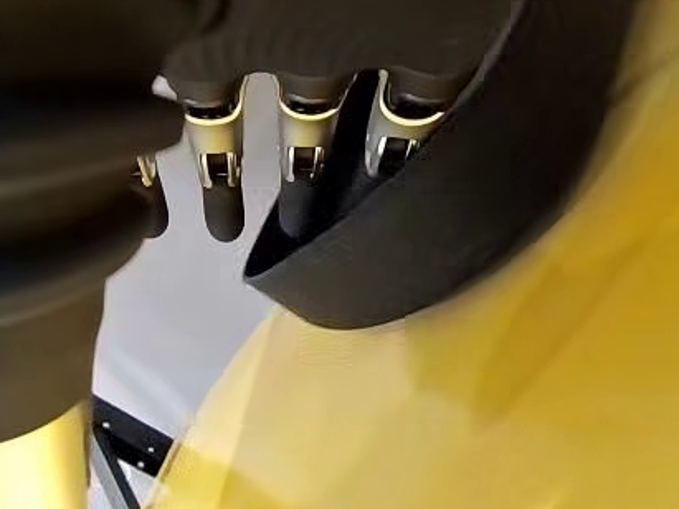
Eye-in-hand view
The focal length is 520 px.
(1) Looking at this photo, what's the depth of the spot at pixel x=631, y=442? In cm, please.
Solution: 12.1 centimetres.
(2) how far is the spot at pixel x=511, y=141 from the spot at pixel x=427, y=458 in real life
In cm, please.
Solution: 9.5 centimetres.
(3) What is the depth value of the spot at pixel x=70, y=258? In cm, please.
Solution: 5.8 centimetres.
(4) From the camera's viewpoint, is the spot at pixel x=427, y=458 closer in than the spot at pixel x=14, y=187? Return a boolean.
Solution: False
(5) Depth of the spot at pixel x=651, y=418 from the viewer? In cm, please.
Solution: 12.1 centimetres.
